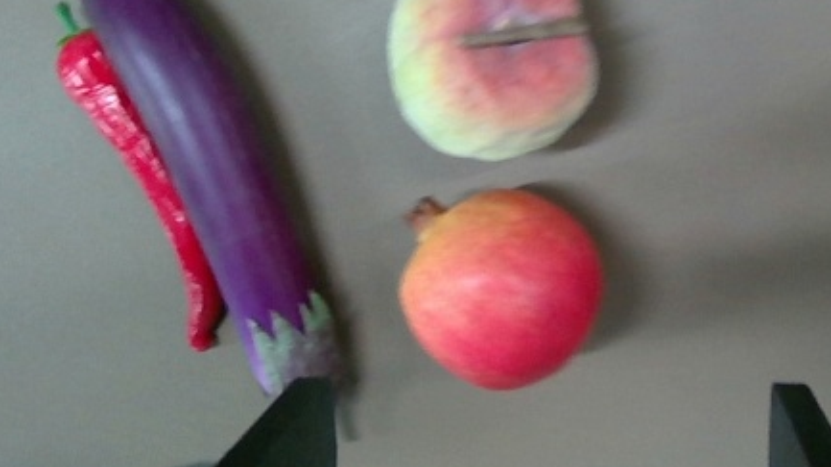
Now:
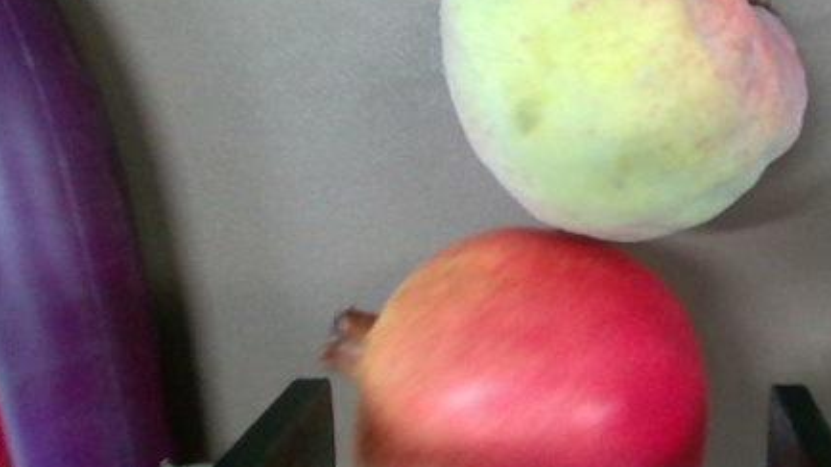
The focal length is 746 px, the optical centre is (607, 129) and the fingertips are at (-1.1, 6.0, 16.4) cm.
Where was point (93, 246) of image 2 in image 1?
[251, 166]
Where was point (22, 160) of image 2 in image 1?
[201, 117]
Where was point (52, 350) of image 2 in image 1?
[238, 229]
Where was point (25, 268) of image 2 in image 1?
[214, 182]
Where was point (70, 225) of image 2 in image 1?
[235, 154]
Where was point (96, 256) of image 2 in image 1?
[254, 171]
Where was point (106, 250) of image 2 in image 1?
[259, 167]
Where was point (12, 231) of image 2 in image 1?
[203, 161]
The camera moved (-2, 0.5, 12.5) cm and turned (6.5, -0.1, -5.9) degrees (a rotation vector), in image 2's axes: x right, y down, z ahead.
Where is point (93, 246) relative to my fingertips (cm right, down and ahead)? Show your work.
In image 1: (251, 166)
Lens distortion: small
With the camera's turn undone = (251, 166) rotated by (-6.5, 0.1, 5.9) degrees = (243, 214)
Parallax in x = 243 - 93 = 150 px
Pixels from centre = 243 - 607 = -364 px
Depth = (focal length * move right - pixels from centre * move ahead) / parallax = (746 * (-2) - (-364) * 12.5) / 150 = (-1492 - (-4550)) / 150 = 3058 / 150 = 20.4 cm
Right of the camera ≈ -14.3 cm
Down from the camera ≈ 3.2 cm
From the fingertips = (right, down, depth) - fingertips = (-14.3, 3.2, 20.4) - (-1.1, 6.0, 16.4) = (-13.2, -2.8, 4.0) cm
Between the fingers? no
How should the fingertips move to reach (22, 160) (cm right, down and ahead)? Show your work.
In image 1: (201, 117)
Lens distortion: small
With the camera's turn undone = (201, 117) rotated by (-6.5, 0.1, 5.9) degrees = (201, 160)
Parallax in x = 201 - 22 = 179 px
Pixels from centre = 201 - 607 = -406 px
Depth = (focal length * move right - pixels from centre * move ahead) / parallax = (746 * (-2) - (-406) * 12.5) / 179 = (-1492 - (-5075)) / 179 = 3583 / 179 = 20.0 cm
Right of the camera ≈ -15.9 cm
Down from the camera ≈ 0.8 cm
From the fingertips = (right, down, depth) - fingertips = (-15.9, 0.8, 20.0) - (-1.1, 6.0, 16.4) = (-14.8, -5.2, 3.6) cm
Between the fingers? no
